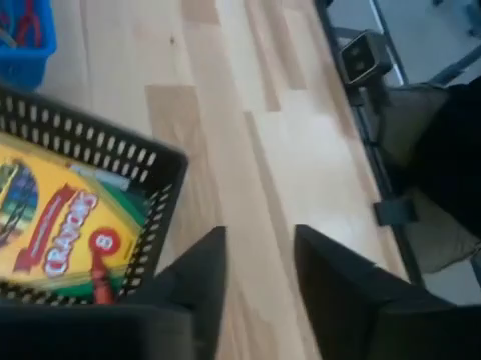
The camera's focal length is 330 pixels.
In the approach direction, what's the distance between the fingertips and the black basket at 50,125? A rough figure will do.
That'd be 4 inches.
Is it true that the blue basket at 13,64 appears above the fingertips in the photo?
Yes.
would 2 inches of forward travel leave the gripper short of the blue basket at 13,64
yes
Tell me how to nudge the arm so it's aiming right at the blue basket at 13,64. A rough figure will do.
Shift 6 inches left and 2 inches up.
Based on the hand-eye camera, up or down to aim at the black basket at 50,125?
Up, in its own frame.
